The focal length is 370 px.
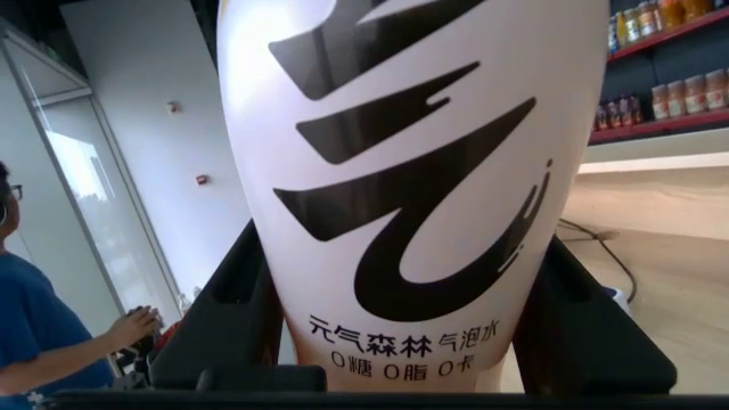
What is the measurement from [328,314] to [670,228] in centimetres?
81.7

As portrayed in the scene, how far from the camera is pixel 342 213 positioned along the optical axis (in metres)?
0.06

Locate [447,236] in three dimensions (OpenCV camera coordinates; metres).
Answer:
(0.014, 0.005, 0.061)

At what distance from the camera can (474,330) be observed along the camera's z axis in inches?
2.95

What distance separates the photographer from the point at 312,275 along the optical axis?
0.07 meters

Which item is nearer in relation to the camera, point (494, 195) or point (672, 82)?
point (494, 195)

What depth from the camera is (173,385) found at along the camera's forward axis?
0.06 meters

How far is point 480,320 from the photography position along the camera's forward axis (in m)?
0.07

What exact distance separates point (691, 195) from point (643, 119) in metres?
1.76

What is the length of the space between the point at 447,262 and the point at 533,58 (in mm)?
34

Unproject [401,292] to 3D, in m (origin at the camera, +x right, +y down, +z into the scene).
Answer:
(0.007, 0.016, 0.067)

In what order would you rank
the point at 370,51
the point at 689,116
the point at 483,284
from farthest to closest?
the point at 689,116
the point at 483,284
the point at 370,51

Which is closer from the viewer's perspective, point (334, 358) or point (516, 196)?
point (516, 196)

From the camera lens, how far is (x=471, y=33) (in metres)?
0.05

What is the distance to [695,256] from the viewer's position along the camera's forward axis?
1.902 feet

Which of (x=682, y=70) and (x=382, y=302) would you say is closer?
(x=382, y=302)

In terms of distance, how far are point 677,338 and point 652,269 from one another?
7.44 inches

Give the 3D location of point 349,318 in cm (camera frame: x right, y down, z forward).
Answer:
(-0.3, 2.2, 7.3)

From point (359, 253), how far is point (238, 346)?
30 millimetres

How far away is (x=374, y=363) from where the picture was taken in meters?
0.08

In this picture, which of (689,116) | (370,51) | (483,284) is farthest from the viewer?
(689,116)

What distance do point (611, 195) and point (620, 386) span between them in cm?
84.7

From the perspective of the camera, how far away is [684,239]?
0.64 meters
